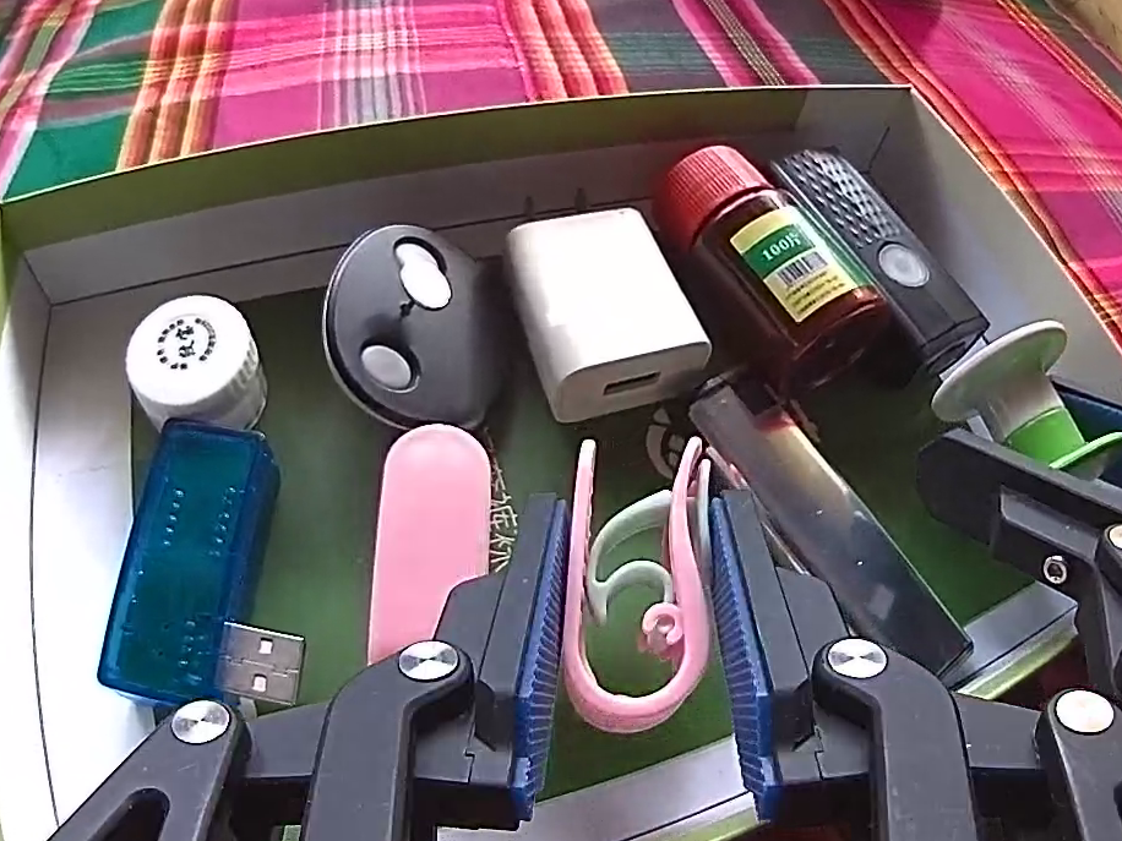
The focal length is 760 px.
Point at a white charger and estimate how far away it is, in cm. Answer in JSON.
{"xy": [604, 310], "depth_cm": 14.7}
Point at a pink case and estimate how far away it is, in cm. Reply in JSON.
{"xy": [423, 542], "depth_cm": 10.9}
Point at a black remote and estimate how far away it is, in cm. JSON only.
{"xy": [414, 328], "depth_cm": 13.9}
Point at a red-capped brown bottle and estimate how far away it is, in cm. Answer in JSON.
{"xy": [775, 267], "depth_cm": 15.1}
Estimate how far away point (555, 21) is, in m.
0.252
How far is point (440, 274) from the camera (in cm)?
14.8
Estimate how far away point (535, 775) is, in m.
0.072
